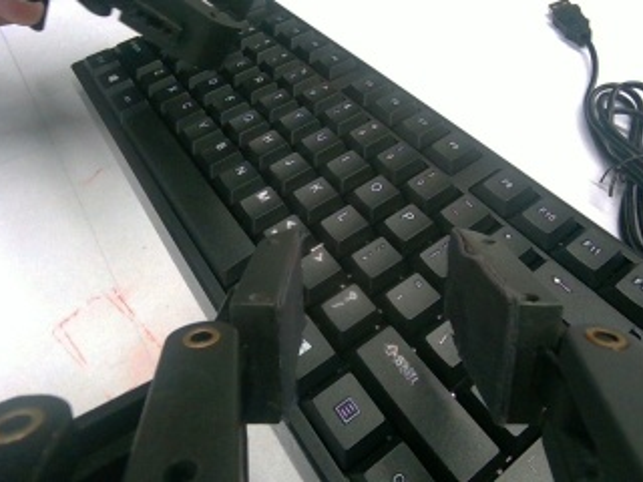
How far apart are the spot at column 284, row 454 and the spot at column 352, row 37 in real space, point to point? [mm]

Approximately 245 mm.

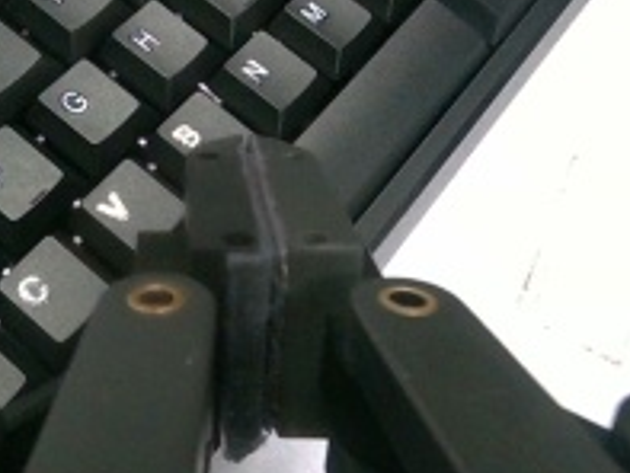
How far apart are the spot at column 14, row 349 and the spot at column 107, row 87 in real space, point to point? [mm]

Approximately 48 mm.

